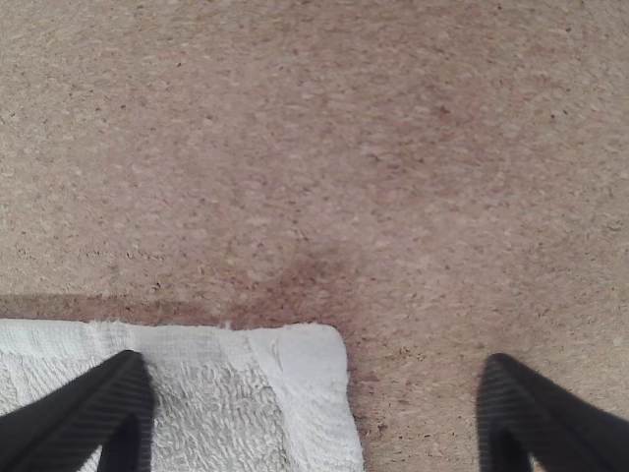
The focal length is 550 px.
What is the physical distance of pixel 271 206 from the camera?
0.332ft

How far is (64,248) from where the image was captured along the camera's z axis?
107mm

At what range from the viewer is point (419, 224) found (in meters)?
0.100

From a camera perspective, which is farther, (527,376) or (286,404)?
(286,404)

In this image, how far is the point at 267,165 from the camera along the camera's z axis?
0.100 m

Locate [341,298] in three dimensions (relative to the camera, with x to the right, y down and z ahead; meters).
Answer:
(0.004, 0.010, 0.104)

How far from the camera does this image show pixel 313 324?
103 mm

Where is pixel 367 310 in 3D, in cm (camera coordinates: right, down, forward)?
(0.9, 1.2, 10.4)

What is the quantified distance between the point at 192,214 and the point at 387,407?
2.20 inches

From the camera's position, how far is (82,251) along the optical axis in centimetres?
10.6

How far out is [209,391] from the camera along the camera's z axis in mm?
109

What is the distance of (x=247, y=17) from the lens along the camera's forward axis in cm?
9.4

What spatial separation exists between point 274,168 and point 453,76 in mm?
38

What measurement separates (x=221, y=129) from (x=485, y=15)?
2.18 inches

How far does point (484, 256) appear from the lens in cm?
10.0

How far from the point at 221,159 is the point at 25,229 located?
0.051 meters

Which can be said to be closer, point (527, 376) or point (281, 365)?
point (527, 376)

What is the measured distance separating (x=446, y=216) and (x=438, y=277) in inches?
0.47

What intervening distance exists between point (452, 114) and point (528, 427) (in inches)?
2.24

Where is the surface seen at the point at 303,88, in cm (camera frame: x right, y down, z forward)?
(-0.3, -2.9, 9.6)
